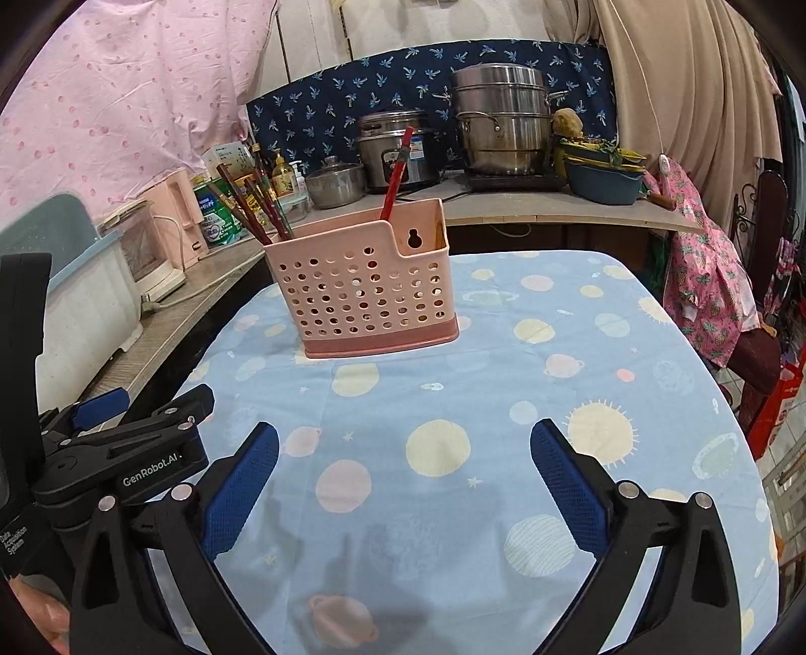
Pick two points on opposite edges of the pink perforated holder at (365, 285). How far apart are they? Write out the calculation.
Real size ≈ 16.0 cm
Edge pixels: (350, 213), (376, 353)
Size in the image = √((376 − 350)² + (353 − 213)²) = 142 px
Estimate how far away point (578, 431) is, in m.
0.22
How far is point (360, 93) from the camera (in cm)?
88.6
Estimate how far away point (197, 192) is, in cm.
65.9
